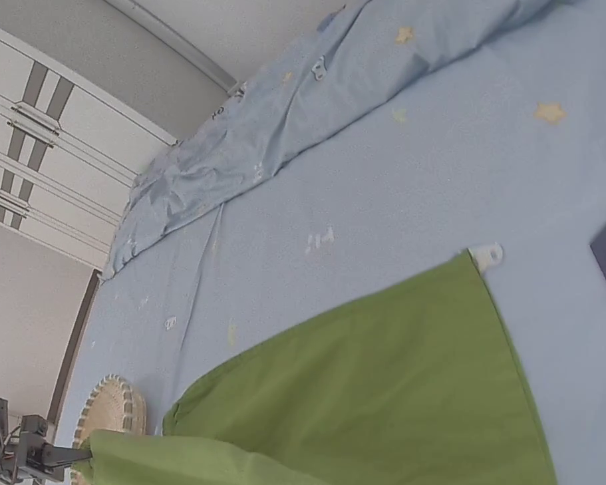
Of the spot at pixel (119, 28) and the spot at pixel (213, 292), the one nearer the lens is the spot at pixel (213, 292).
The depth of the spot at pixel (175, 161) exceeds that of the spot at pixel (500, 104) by 703 mm.
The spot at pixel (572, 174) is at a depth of 298 mm.
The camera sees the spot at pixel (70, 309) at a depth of 2452 mm.
